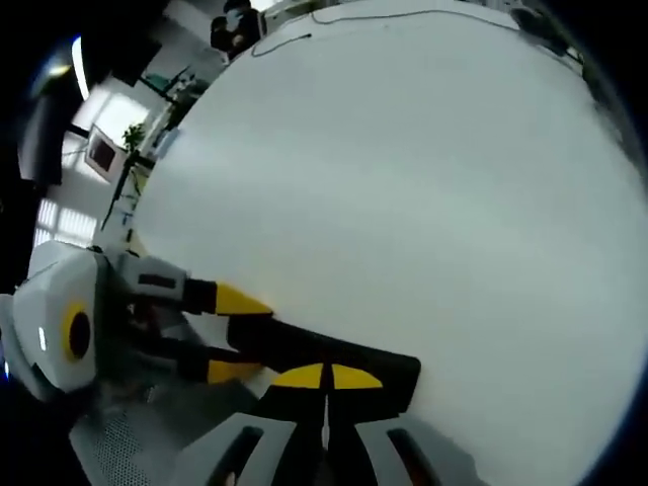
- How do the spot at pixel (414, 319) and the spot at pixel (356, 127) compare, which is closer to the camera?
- the spot at pixel (414, 319)
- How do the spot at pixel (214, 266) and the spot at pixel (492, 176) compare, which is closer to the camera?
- the spot at pixel (492, 176)
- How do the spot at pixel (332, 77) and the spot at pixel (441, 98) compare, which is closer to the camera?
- the spot at pixel (441, 98)
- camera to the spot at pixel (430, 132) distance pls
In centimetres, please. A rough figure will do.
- ~14cm
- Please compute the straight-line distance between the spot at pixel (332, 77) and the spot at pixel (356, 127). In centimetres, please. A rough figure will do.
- ~13cm
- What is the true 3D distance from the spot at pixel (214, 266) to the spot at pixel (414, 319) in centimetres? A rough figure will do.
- ~20cm
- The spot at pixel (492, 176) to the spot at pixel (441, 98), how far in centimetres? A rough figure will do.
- ~10cm
